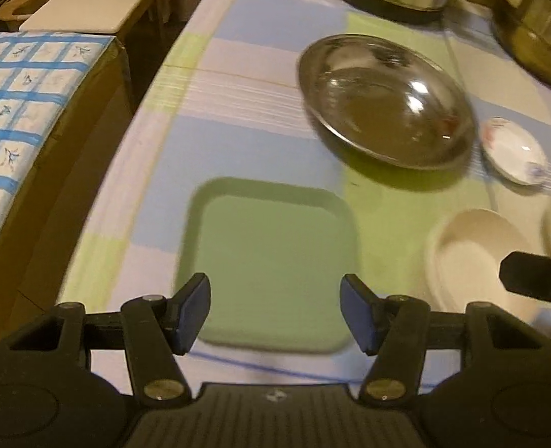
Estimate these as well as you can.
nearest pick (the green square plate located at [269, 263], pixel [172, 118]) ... The green square plate located at [269, 263].
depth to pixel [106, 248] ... 285mm.
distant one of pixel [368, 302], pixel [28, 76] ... Pixel [28, 76].
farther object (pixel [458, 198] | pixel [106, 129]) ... Pixel [106, 129].
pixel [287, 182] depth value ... 340mm.
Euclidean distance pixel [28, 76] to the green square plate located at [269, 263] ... 850mm.
